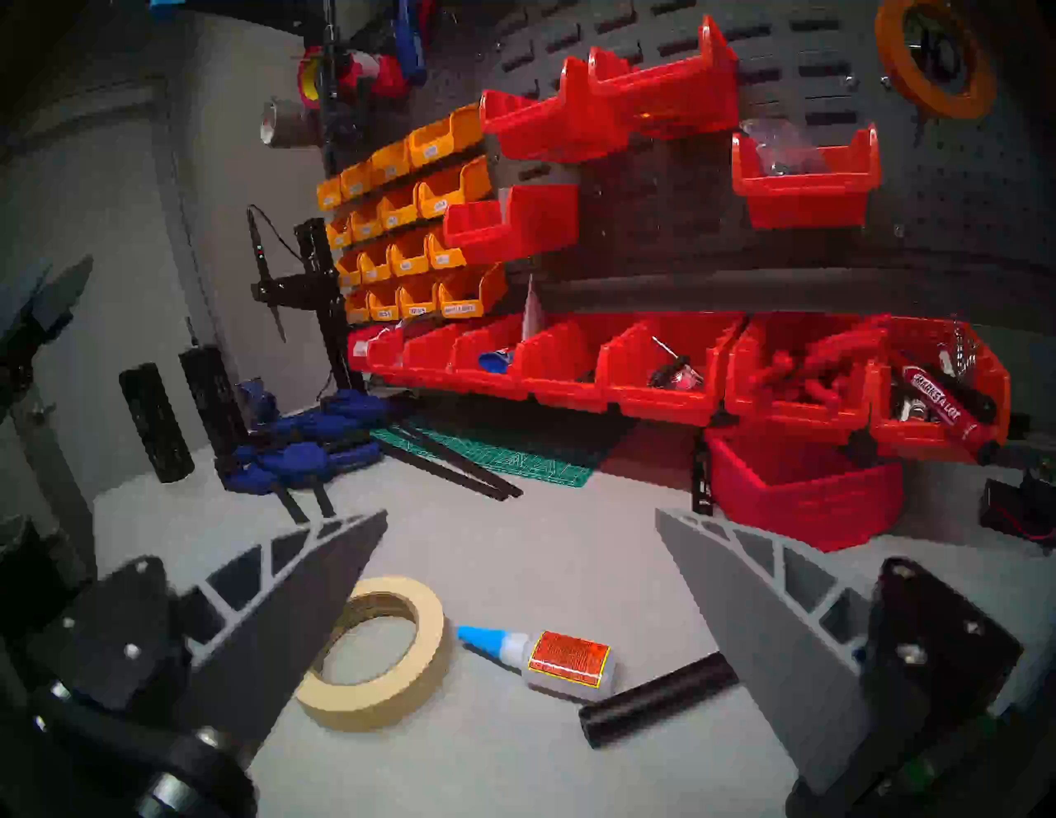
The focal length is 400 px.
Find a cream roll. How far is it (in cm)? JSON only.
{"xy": [364, 708], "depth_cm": 20.8}
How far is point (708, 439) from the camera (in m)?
0.353
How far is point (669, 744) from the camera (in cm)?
18.7
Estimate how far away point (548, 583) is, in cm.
31.6
